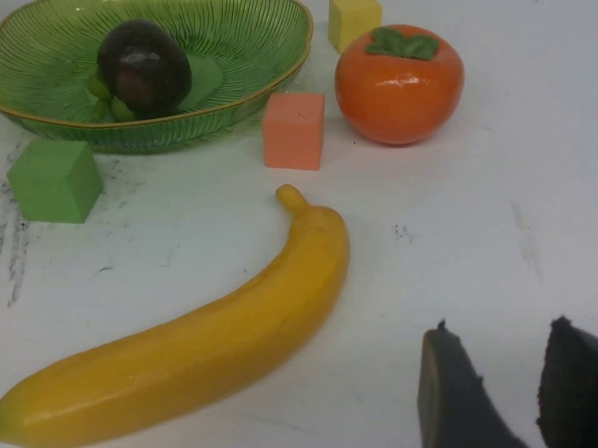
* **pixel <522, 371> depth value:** 24.7 centimeters
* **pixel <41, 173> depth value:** 30.5 centimeters
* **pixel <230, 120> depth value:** 36.1 centimeters
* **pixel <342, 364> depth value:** 25.1 centimeters
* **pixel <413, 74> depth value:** 32.9 centimeters
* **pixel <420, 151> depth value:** 36.7 centimeters
